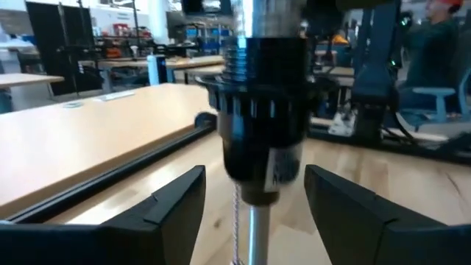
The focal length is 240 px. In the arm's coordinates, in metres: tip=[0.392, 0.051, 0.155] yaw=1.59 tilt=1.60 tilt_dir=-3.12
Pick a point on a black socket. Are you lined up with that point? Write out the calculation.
Black socket: at (264, 125)
Where the gripper would land, going straight down: (259, 176)
Error right in the image ≈ 0.000 m
Error up in the image ≈ -0.011 m (measured in the arm's xy plane; from this camera angle, the point appears above the landing spot)
Image right, in the arm's axes = (cos(yaw), sin(yaw)) = (cos(1.59), sin(1.59)) = (-0.019, 1.000)
Image up, in the arm's axes = (-sin(yaw), cos(yaw)) = (-1.000, -0.019)
Move = error right × image right + error up × image up = 0.000 × (-0.019, 1.000) + (-0.011) × (-1.000, -0.019) = (0.011, 0.000) m
Goal = tip + move = (0.392, 0.051) + (0.011, 0.000) = (0.403, 0.051) m
Distance to move = √(0.011² + 0.000²) = 0.011 m
Lined up (within 0.02 m)? 0.011 < 0.02, so yes
